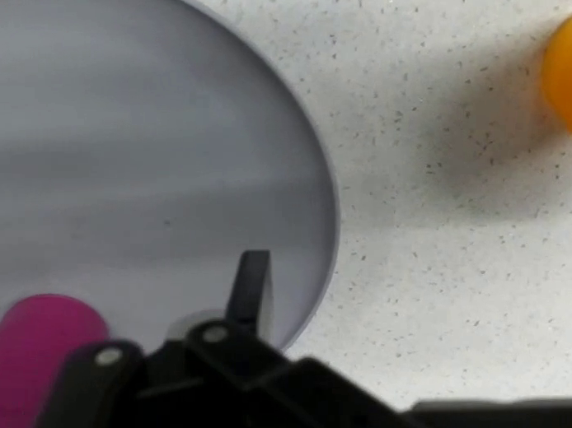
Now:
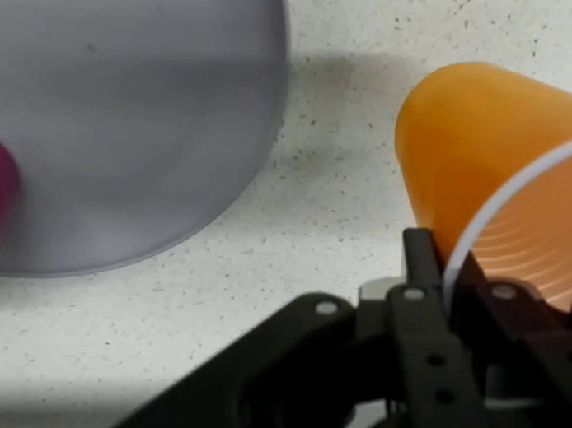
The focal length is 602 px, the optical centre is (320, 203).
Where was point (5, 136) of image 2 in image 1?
[87, 300]
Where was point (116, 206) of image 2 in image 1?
hidden
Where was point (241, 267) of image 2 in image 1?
hidden
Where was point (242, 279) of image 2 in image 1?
hidden
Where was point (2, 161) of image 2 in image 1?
[86, 323]
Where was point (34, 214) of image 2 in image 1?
hidden
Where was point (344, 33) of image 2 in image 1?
[376, 183]
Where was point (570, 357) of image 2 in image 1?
on the gripper
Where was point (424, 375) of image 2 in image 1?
on the gripper
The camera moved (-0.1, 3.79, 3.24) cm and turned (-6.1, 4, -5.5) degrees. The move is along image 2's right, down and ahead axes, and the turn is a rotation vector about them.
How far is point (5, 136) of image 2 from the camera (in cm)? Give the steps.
In image 1: (87, 300)
Lens distortion: small
With the camera's turn undone = (87, 300) rotated by (6.1, -4, 5.5) degrees = (34, 212)
Shift in y = 212 - 136 = 76 px
Pixels from centre = 212 - 203 = 9 px
Depth = (focal length * move down - pixels from centre * move ahead) / shift = (602 * 3.79 - 9 * 3.24) / 76 = (2281.58 - 29.16) / 76 = 2252.42 / 76 = 29.6 cm
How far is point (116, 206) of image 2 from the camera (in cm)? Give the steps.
In image 1: hidden, so can't triangulate
Estimated depth ~ 32.0 cm
